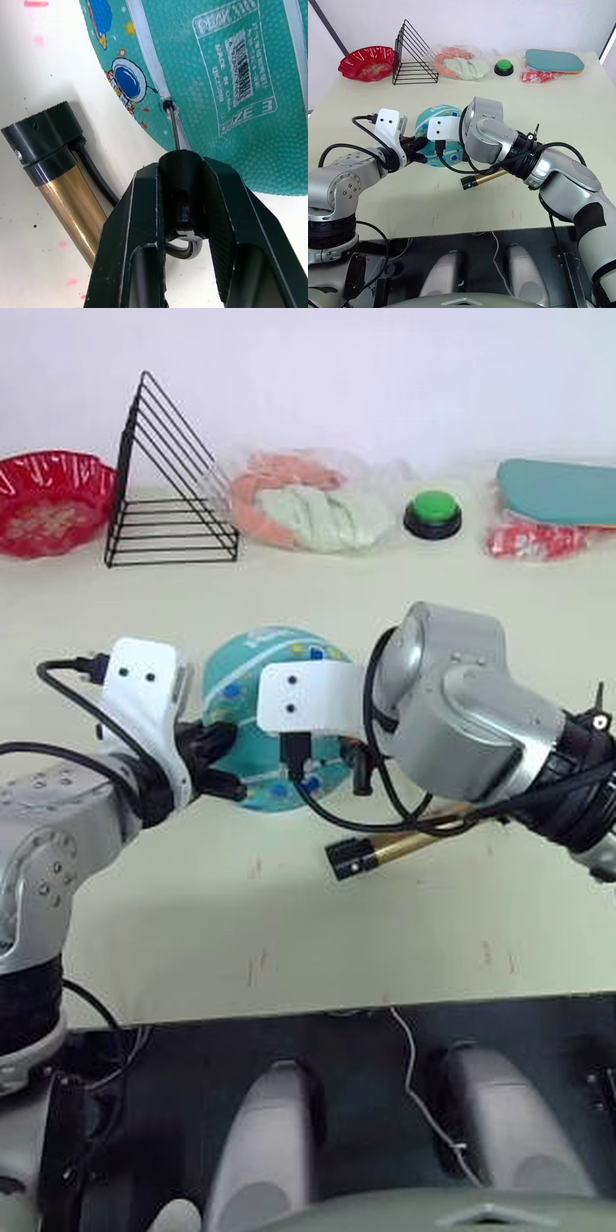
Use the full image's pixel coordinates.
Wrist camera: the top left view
Operator: Give the depth of the barcode sticker at (242, 71) relative to the camera.
Robot: 11.2 cm
Operator: For this image, is the camera closer to the spot at (174, 19) or not, when compared with the spot at (151, 242)? Yes or no?
Robot: no
Operator: how far away is the spot at (109, 155) from the camera in this shot
Robot: 16.7 cm
Operator: Please tell me the depth of the spot at (298, 170) as seen from the camera.
Robot: 12.0 cm
Operator: What distance separates the spot at (109, 155) from the barcode sticker at (242, 71)?
Robot: 9.6 cm
Operator: Looking at this photo, what's the depth of the spot at (106, 238)?
Robot: 6.3 cm
Operator: Would you say the spot at (140, 175) sits under 5 cm away from the camera? Yes or no?
Robot: no
